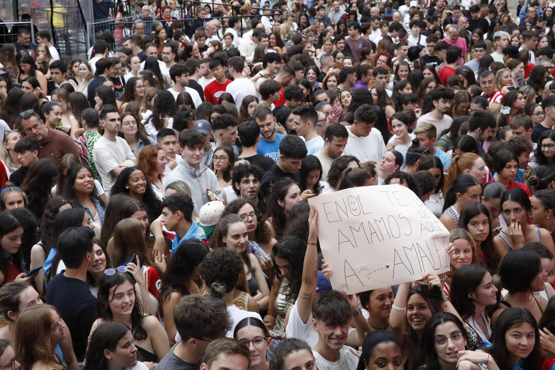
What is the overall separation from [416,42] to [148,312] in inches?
519

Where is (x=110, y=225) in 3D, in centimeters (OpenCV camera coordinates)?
(-145, 35, 559)

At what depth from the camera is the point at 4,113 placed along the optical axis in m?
9.05

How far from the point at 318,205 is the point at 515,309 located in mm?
1360

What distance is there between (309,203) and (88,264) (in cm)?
173

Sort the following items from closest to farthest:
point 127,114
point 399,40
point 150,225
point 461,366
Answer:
1. point 461,366
2. point 150,225
3. point 127,114
4. point 399,40

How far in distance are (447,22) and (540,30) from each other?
3433 mm

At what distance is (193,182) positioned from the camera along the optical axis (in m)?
6.65

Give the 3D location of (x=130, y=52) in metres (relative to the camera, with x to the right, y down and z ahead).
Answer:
(-2.97, -2.67, 13.05)

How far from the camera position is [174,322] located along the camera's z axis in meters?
4.05

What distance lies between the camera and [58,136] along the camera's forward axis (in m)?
7.71

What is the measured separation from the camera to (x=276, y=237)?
5832 mm

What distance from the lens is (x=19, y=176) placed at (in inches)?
274

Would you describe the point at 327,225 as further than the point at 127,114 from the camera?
No

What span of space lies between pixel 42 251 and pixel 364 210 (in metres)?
2.81

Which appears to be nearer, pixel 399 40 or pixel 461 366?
pixel 461 366

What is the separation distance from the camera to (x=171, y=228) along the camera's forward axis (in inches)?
219

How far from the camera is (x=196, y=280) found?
467cm

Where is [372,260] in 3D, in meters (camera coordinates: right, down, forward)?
(0.58, 0.47, 3.98)

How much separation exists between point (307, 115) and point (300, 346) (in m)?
4.71

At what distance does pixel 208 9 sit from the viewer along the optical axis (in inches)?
826

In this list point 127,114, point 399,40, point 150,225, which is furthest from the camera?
point 399,40

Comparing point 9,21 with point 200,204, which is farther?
point 9,21
